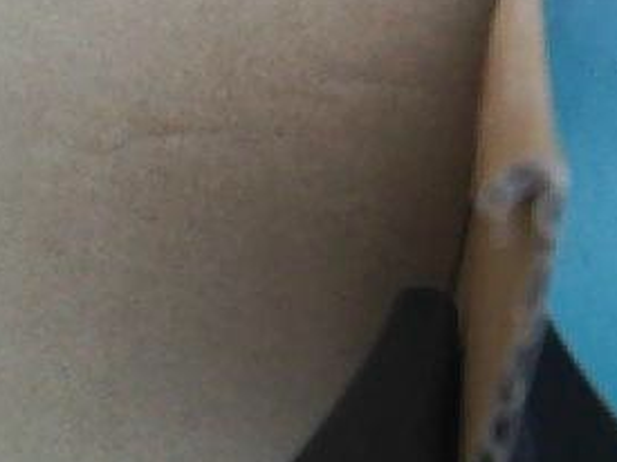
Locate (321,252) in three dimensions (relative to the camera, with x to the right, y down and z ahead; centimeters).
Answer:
(0.2, 0.3, 17.7)

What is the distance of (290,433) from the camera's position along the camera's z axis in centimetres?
18.9

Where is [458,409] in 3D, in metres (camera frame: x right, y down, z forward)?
(0.014, 0.016, 0.103)

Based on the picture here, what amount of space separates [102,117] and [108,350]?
0.130 ft

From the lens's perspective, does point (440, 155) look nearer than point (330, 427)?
No

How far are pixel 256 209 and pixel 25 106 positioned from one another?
38mm

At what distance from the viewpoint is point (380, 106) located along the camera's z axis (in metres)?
0.167

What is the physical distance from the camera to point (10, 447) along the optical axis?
0.195 m

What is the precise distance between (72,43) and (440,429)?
100 mm

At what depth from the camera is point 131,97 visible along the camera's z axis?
17.0 cm

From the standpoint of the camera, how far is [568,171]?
0.163 m

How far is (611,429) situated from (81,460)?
0.404ft

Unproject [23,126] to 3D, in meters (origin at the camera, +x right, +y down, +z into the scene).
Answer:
(-0.043, -0.016, 0.175)

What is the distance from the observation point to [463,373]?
0.106 meters

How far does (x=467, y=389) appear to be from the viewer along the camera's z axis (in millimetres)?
106

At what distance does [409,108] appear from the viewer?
167 millimetres

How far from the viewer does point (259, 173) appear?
0.173 meters

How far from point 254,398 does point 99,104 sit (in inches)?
2.12

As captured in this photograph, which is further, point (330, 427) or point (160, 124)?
point (160, 124)

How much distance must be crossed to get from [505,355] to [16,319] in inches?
4.16
